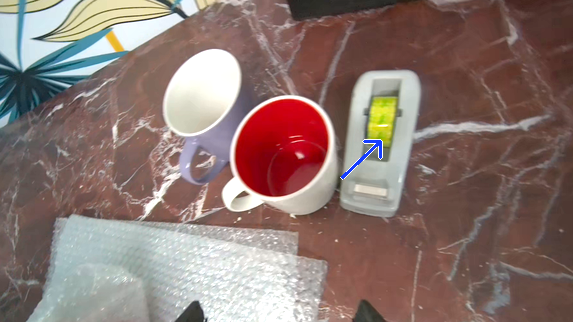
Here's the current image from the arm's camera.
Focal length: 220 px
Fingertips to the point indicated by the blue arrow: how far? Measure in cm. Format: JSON {"result_cm": 15}
